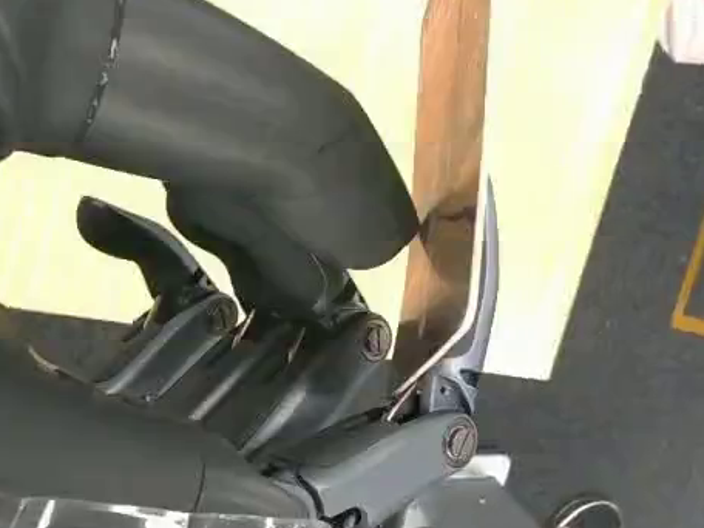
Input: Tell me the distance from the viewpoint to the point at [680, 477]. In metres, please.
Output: 2.047
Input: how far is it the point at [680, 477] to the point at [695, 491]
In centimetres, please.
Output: 12.4
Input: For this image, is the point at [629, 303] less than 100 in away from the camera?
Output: yes
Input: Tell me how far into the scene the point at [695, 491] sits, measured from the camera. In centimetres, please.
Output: 210.3
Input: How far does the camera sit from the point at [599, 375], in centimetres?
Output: 175.7
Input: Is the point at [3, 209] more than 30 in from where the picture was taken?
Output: no
